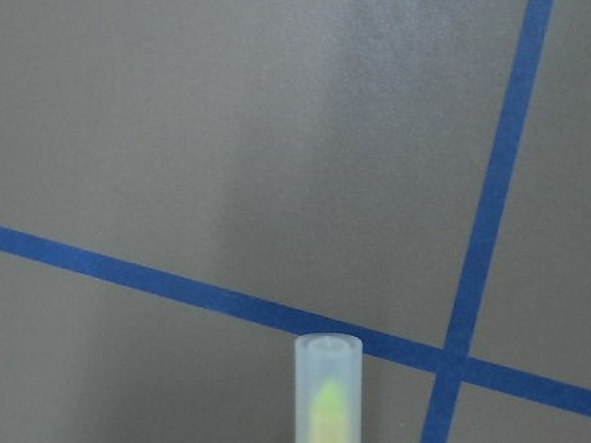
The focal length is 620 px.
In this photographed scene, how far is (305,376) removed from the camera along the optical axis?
165mm

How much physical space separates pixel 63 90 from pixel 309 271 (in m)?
0.132

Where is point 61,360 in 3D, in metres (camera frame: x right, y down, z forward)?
(-0.098, 0.058, 0.257)

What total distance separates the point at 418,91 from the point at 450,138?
24mm

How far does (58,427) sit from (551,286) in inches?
8.23

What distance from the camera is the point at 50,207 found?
0.262 m

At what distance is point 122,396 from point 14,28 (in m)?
0.167

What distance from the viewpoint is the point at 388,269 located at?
10.02 inches

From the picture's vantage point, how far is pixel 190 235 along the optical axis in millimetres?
259

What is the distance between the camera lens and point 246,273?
25.7 cm

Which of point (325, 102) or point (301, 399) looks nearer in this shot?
point (301, 399)

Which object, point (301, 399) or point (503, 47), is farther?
point (503, 47)

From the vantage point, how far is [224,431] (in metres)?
0.253

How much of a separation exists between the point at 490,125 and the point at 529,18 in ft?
0.158

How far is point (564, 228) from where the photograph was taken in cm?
25.3

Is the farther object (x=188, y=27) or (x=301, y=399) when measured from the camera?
(x=188, y=27)

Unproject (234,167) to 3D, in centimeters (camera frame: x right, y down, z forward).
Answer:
(-2.6, -2.3, 26.0)

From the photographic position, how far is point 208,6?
26.5 cm

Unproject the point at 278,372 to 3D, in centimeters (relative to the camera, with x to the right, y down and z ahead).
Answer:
(-0.7, 6.2, 25.4)

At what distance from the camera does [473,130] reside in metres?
0.257

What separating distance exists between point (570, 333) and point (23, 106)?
24.6 centimetres
